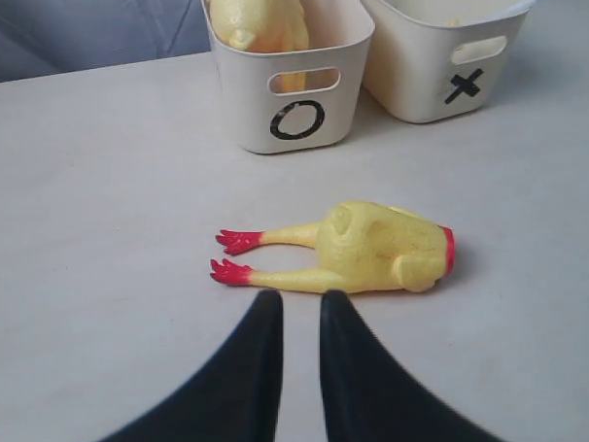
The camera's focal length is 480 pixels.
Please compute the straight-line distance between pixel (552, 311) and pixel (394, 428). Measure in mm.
The distance is about 455 millimeters.
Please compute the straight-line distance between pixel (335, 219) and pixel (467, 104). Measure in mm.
The distance is about 334 millimeters.
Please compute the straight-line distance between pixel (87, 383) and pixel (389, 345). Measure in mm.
The distance is about 251 millimeters.
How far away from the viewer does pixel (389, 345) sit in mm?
425 millimeters or so.
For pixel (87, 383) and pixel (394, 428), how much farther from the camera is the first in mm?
332 millimeters.
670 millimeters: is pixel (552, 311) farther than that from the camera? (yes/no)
No.
